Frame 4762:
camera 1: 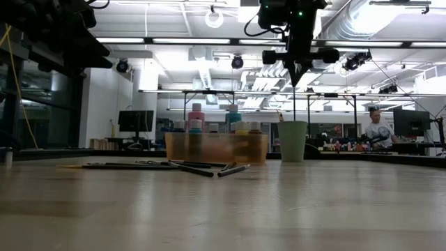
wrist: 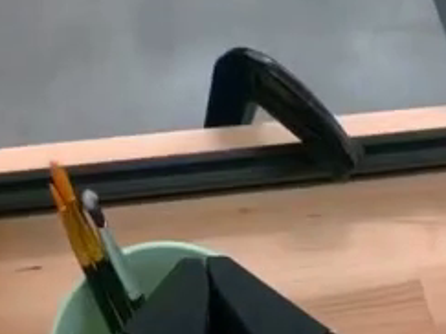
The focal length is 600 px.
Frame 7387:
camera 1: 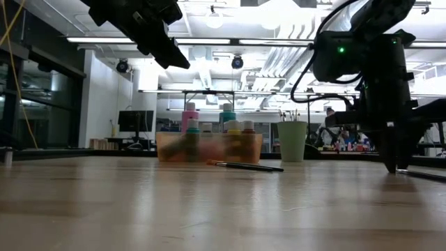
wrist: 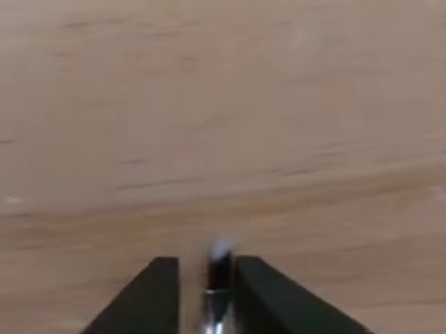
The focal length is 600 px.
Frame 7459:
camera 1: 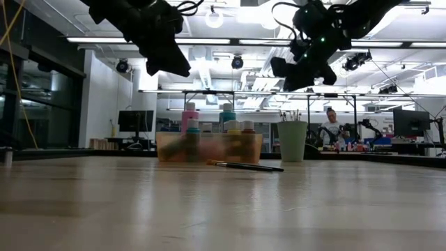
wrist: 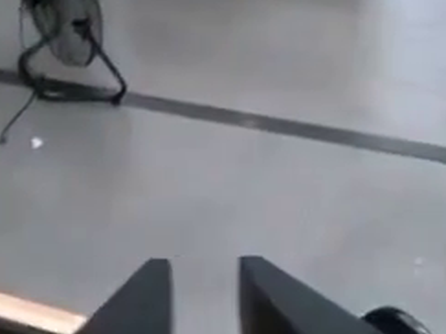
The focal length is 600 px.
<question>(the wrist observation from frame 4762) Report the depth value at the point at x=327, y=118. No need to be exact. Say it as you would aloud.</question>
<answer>Thirty-two centimetres</answer>
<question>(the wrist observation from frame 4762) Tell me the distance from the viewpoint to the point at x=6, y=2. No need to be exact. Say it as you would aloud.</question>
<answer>One hundred forty centimetres</answer>
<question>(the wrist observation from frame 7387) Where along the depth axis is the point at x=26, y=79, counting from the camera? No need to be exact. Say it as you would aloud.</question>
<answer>Nine centimetres</answer>
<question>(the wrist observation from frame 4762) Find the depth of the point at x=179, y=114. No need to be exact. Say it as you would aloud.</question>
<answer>One hundred thirty-three centimetres</answer>
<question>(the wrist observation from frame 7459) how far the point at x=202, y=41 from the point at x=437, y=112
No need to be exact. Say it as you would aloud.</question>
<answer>Eighty-one centimetres</answer>
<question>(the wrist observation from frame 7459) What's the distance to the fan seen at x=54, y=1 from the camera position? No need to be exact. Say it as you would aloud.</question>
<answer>One hundred sixty-eight centimetres</answer>
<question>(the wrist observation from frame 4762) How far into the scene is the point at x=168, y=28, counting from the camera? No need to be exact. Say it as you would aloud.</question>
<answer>One hundred forty-two centimetres</answer>
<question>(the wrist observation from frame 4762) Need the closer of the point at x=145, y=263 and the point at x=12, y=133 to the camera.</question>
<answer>The point at x=145, y=263</answer>
